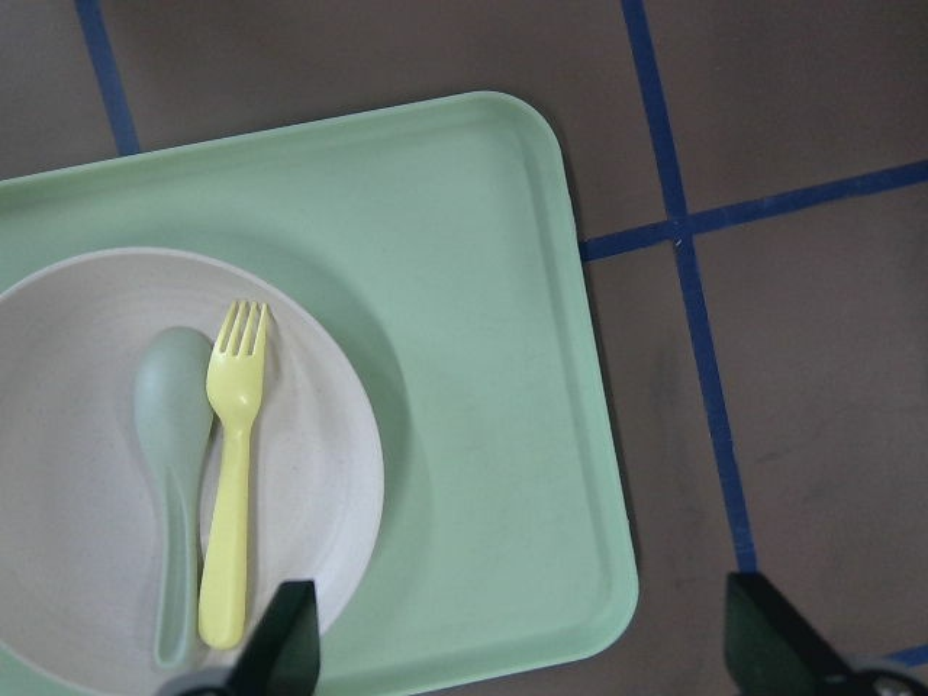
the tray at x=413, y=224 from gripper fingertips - 192 millimetres.
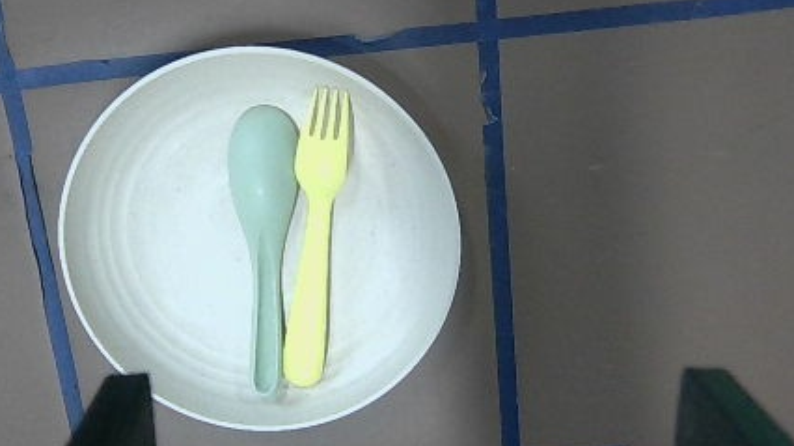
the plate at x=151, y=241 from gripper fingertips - 321 millimetres.
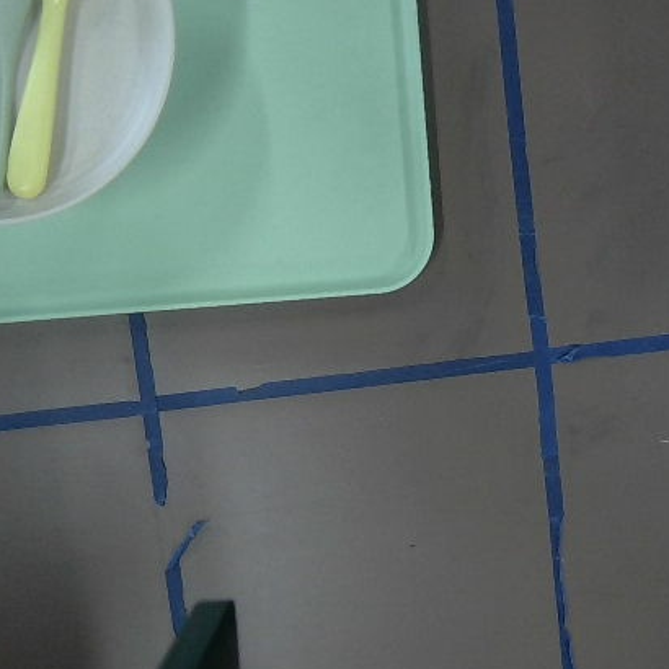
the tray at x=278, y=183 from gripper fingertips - 345 millimetres.
